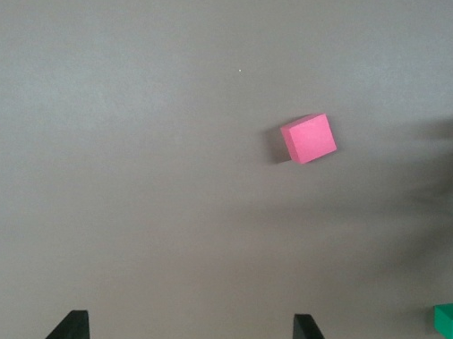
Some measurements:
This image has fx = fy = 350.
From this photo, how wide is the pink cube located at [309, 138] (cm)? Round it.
7
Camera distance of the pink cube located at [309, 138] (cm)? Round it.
53
